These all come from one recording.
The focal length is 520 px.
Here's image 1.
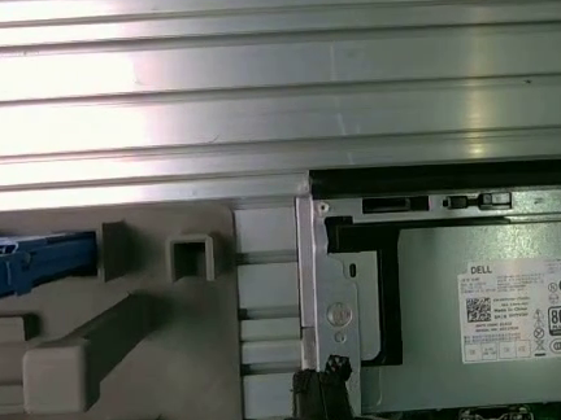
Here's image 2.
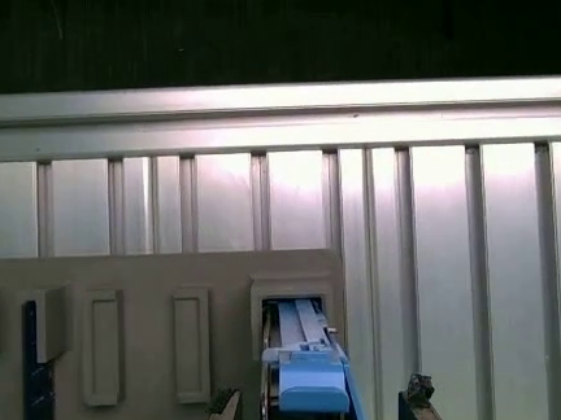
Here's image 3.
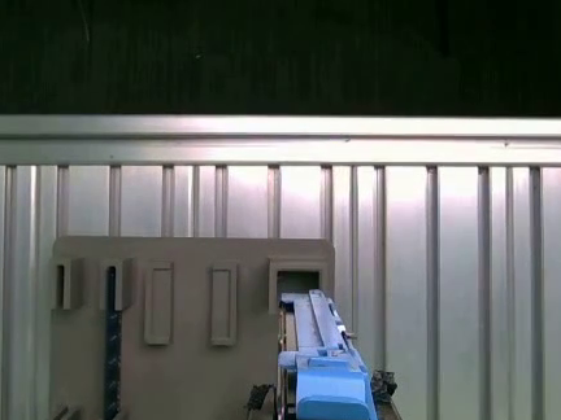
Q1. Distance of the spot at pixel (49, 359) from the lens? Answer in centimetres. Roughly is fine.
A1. 38

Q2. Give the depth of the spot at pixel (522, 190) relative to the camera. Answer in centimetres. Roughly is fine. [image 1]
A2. 20

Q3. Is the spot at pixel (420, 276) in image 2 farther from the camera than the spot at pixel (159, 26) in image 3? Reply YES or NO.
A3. NO.

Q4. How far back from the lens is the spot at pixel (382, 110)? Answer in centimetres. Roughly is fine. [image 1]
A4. 37

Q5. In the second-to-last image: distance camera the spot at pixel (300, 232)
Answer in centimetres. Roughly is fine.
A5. 28

